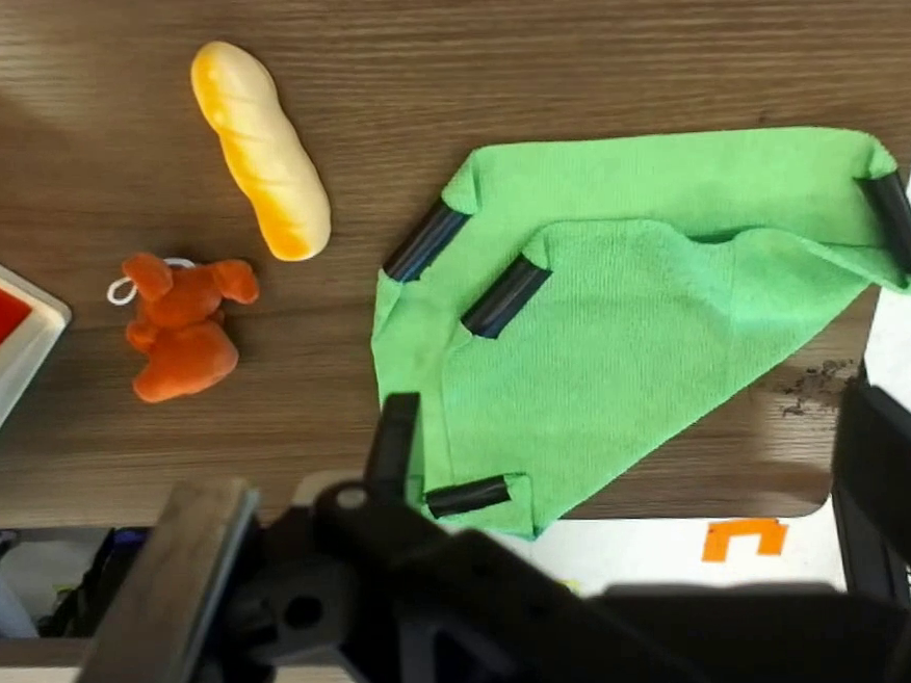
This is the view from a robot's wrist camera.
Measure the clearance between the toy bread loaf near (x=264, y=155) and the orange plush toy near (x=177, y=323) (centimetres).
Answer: 2.5
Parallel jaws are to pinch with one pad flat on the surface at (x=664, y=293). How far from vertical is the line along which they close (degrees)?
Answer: 1
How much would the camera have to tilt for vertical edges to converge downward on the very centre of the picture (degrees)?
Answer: 35
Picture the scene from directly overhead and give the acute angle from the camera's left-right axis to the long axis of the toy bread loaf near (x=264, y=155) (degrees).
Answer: 73
